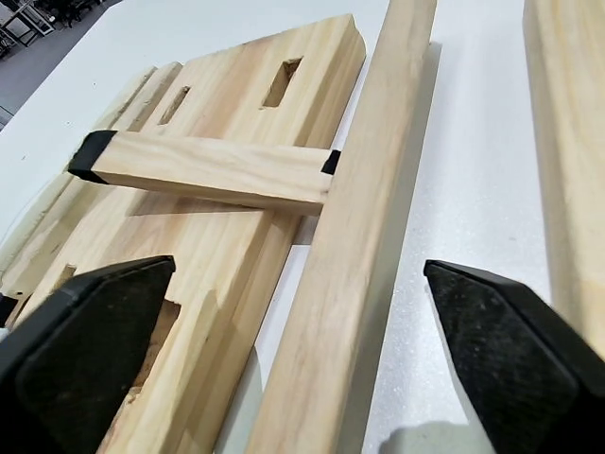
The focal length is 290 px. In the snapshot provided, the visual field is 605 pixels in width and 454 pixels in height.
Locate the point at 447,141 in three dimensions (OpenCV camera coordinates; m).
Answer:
(0.063, -0.045, 0.125)

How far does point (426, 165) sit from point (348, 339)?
8.5cm

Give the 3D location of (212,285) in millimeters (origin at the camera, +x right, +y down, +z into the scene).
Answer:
(-36, 16, 115)

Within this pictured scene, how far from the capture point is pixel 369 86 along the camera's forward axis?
122 millimetres

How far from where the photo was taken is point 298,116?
14.0cm

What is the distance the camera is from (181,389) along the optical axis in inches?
3.88

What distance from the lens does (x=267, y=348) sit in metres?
0.116

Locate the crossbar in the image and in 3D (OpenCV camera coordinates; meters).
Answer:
(209, 170), at (-0.041, -0.033, 0.128)

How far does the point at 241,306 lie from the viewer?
0.115 m

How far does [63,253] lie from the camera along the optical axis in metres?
0.176

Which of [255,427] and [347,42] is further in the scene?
[347,42]

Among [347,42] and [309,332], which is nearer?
[309,332]

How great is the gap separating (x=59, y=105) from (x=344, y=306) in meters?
0.556

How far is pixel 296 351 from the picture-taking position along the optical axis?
0.273ft

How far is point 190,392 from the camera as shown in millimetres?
100

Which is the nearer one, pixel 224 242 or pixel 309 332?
pixel 309 332

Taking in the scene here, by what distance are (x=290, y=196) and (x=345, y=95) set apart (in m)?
0.085
